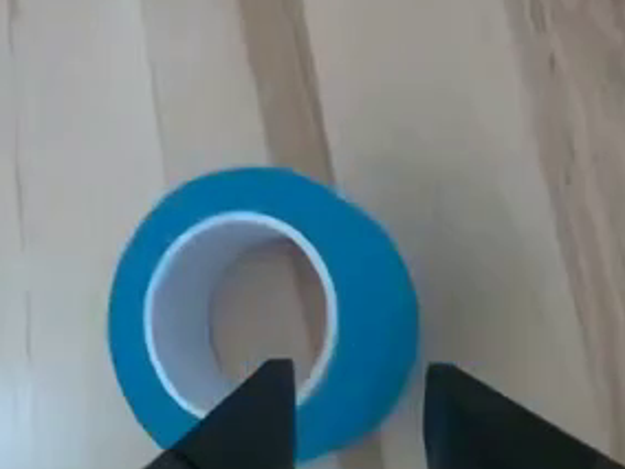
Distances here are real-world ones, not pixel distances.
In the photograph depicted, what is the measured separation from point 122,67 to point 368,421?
110mm

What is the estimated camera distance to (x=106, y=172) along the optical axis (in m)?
0.18

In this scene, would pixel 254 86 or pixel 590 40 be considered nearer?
pixel 590 40

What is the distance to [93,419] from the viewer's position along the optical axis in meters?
0.17

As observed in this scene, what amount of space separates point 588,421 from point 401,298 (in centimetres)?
4.1

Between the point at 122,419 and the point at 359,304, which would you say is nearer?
the point at 359,304

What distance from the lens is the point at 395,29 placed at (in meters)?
0.16

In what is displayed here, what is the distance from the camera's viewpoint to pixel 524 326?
0.14 metres

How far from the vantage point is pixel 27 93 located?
19.6cm

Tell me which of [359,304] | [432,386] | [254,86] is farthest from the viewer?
[254,86]

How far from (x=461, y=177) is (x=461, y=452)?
7.5 centimetres

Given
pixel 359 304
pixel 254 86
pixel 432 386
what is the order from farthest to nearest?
pixel 254 86, pixel 359 304, pixel 432 386

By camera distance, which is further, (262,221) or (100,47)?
(100,47)

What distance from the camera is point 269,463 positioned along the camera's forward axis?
75mm

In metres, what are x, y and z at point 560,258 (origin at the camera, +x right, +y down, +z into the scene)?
(0.047, 0.005, 0.139)

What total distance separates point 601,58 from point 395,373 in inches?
2.87

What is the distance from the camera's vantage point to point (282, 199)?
13.5 centimetres

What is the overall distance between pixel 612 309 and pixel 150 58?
4.83 inches

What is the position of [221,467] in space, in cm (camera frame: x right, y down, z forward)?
(-0.9, 2.3, 6.9)

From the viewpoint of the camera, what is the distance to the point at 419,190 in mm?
151

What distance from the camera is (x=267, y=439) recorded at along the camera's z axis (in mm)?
77

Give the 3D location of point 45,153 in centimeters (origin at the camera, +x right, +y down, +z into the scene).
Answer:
(-7.1, -2.2, 19.1)

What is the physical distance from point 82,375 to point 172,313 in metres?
0.05
